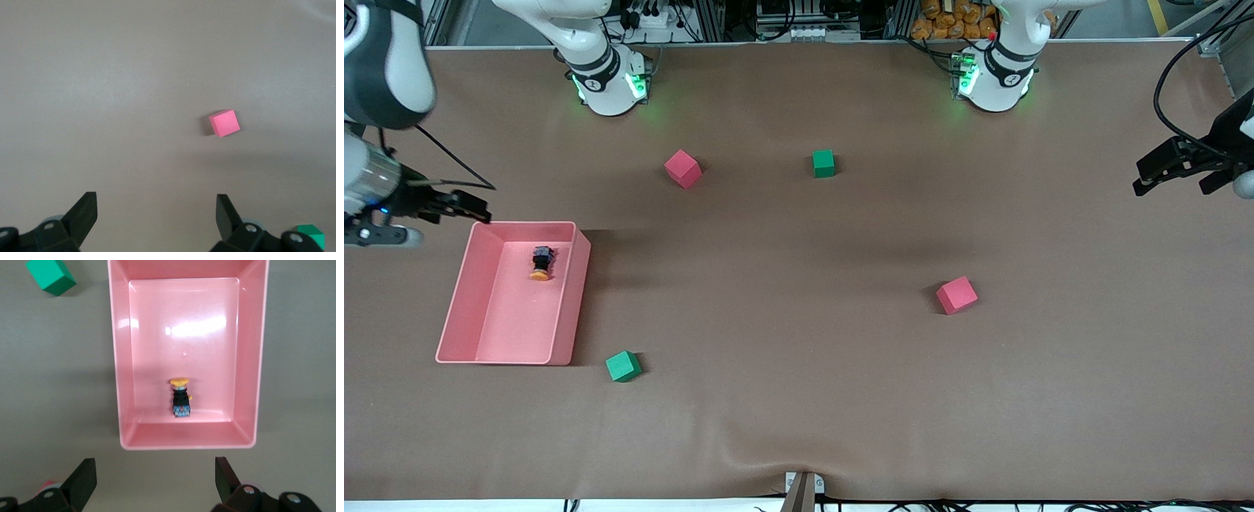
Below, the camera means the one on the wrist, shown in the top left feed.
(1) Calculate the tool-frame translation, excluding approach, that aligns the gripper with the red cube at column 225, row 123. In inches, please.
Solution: The move is 6.4 inches to the right and 1.6 inches up.
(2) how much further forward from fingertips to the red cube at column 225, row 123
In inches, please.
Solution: That'd be 15.7 inches.
